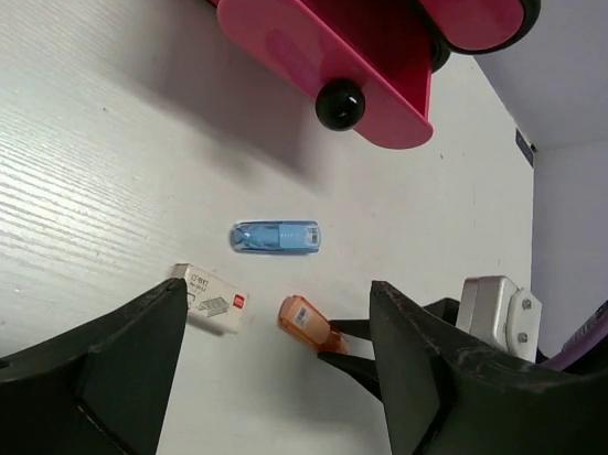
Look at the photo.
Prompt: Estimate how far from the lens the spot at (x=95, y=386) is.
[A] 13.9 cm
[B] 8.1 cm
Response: [B] 8.1 cm

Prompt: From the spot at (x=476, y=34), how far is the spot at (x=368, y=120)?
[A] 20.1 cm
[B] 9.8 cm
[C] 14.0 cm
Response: [B] 9.8 cm

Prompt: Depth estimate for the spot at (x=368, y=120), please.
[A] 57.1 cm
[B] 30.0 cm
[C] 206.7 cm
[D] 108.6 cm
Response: [B] 30.0 cm

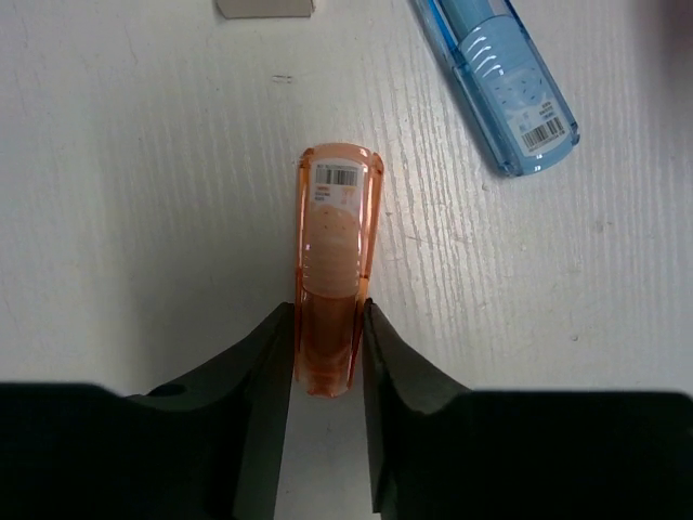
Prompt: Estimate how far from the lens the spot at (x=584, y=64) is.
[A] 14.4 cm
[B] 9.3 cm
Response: [A] 14.4 cm

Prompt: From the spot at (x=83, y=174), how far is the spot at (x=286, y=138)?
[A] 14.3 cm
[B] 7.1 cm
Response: [B] 7.1 cm

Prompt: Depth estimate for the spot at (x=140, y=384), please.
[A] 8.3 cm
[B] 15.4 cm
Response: [B] 15.4 cm

